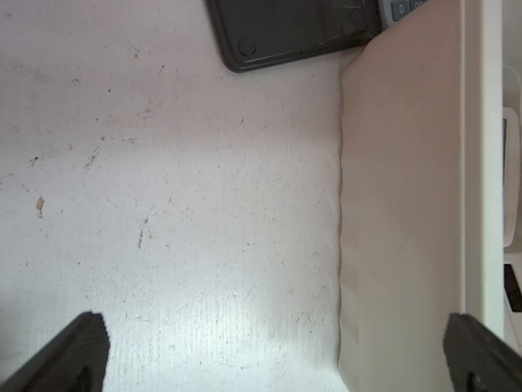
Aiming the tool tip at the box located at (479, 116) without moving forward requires 0.08 m right and 0.04 m up.
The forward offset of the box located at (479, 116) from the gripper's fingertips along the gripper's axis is 0.06 m.
